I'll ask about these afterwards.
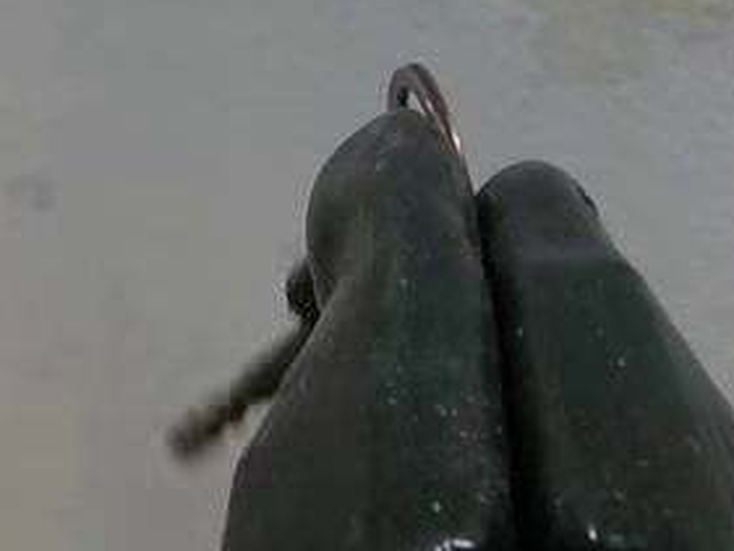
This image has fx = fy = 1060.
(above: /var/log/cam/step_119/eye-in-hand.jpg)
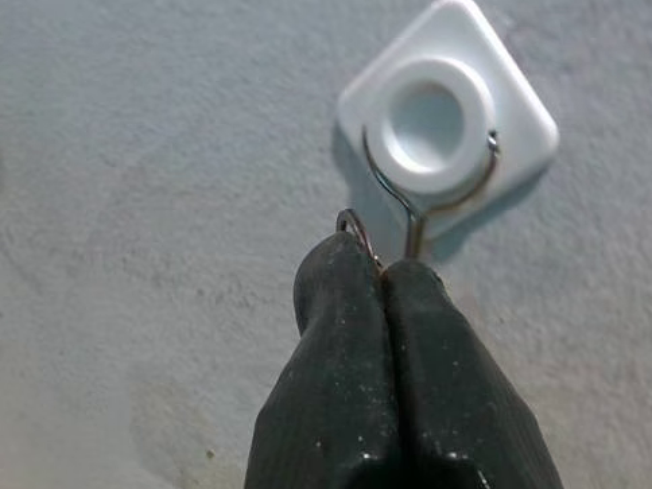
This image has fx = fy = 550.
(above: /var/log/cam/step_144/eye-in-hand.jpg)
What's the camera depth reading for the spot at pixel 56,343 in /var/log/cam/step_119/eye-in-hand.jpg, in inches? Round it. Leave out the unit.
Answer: 20
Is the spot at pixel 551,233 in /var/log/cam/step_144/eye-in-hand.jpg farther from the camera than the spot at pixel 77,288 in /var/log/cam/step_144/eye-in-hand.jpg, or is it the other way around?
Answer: spot at pixel 77,288 in /var/log/cam/step_144/eye-in-hand.jpg
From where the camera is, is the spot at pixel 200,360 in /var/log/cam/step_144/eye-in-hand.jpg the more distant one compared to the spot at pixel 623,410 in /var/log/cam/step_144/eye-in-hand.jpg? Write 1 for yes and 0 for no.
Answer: 1
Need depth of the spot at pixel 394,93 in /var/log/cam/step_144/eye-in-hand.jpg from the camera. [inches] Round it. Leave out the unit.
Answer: 5
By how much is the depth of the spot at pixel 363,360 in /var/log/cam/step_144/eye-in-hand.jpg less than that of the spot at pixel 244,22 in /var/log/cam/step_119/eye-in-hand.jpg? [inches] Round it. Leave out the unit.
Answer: 13
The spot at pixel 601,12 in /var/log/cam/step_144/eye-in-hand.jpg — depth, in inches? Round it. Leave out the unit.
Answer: 4
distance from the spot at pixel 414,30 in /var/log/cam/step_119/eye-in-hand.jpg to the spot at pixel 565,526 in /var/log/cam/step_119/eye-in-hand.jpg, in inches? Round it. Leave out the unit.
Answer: 13
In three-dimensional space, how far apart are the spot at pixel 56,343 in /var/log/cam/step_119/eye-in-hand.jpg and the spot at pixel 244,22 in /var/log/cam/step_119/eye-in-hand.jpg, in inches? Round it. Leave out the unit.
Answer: 8
